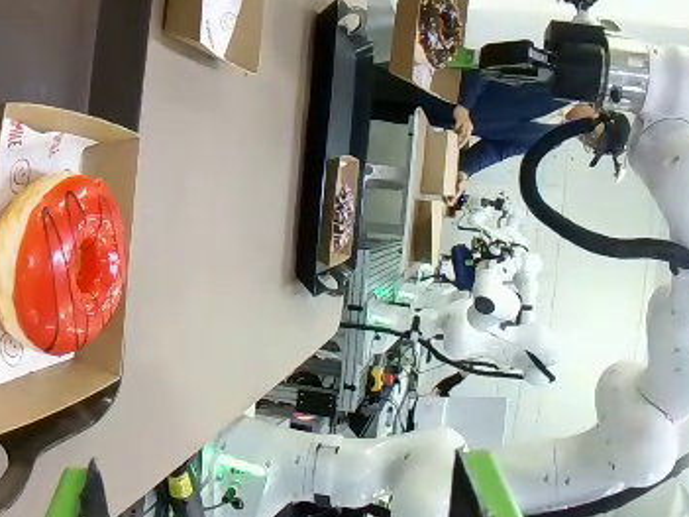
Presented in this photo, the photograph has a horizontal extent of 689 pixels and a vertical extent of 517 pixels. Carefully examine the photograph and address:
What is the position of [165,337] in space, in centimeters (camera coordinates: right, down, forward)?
(-14.1, 6.3, 55.1)

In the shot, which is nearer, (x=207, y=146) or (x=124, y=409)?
(x=124, y=409)

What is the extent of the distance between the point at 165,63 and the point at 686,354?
0.603m

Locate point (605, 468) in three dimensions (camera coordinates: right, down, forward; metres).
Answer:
(0.331, 0.263, 0.832)

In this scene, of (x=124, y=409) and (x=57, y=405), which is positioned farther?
(x=124, y=409)

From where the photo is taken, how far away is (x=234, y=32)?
58.7 centimetres

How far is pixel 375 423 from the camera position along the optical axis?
2.754 meters

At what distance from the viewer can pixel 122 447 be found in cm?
48.7

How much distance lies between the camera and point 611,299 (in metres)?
4.543

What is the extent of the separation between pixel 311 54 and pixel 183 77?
0.391 meters

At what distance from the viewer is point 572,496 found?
0.875 meters

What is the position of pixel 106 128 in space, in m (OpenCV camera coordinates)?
(-0.129, -0.071, 0.369)

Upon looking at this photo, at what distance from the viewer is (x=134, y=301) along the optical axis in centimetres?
49.5

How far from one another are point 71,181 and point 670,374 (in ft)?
2.189

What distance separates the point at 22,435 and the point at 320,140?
64.0 cm

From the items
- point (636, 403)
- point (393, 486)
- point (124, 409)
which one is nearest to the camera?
point (124, 409)

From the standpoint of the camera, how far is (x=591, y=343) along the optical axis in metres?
4.571

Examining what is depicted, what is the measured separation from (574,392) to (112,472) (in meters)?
4.532

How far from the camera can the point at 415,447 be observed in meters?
1.104

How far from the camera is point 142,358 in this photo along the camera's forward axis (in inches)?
20.19

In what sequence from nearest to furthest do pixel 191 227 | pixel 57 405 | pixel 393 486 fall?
pixel 57 405
pixel 191 227
pixel 393 486

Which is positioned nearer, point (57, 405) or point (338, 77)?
point (57, 405)

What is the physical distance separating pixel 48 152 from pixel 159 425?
0.945ft
